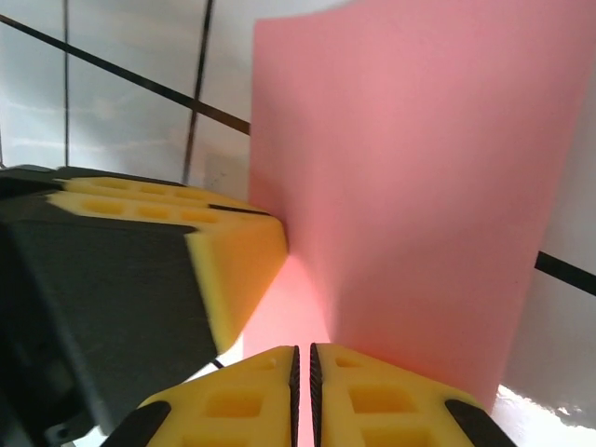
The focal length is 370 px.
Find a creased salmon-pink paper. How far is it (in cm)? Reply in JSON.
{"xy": [413, 120], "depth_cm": 9.0}
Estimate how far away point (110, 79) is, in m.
0.164
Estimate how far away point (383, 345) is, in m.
0.108
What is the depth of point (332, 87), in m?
0.101
